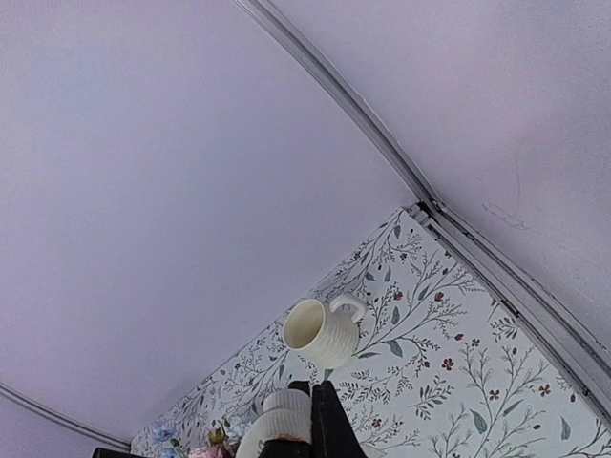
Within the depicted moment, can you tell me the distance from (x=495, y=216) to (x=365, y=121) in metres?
0.249

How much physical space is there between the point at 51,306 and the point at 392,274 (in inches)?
28.02

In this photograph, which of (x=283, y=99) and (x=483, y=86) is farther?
(x=283, y=99)

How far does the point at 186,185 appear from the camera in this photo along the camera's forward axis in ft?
1.659

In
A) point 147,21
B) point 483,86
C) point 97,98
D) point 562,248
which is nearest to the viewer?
point 483,86

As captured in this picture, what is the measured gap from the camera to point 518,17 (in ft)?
0.324

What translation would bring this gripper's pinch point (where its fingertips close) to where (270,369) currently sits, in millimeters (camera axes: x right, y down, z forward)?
(-74, 232, 509)

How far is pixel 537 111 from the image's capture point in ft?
0.465

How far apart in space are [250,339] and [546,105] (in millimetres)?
702

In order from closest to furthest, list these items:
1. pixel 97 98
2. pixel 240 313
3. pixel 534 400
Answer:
1. pixel 534 400
2. pixel 97 98
3. pixel 240 313

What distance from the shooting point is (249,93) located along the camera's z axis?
0.460 metres

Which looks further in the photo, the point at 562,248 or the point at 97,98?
the point at 97,98

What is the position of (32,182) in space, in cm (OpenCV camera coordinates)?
(-48.2, -7.7, 42.6)

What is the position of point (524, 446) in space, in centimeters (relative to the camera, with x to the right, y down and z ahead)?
(23.3, 23.5, 23.9)

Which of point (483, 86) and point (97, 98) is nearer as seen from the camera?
point (483, 86)

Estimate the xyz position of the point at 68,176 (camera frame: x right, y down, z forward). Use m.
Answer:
(-0.404, -0.084, 0.443)

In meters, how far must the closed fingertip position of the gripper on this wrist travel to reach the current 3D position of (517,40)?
0.170

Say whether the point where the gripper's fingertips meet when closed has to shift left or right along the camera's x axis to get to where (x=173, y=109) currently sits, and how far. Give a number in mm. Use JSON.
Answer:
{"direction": "left", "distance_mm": 205}

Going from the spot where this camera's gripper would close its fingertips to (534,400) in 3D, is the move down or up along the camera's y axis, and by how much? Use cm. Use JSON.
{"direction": "down", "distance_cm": 14.0}

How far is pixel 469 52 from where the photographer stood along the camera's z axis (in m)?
0.155

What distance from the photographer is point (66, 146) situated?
41.9cm

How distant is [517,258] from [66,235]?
0.747 meters

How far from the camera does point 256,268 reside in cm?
61.3

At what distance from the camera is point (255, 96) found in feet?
1.523

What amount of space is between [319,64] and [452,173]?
0.800 feet

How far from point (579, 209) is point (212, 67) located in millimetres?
473

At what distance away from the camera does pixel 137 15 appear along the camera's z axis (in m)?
0.360
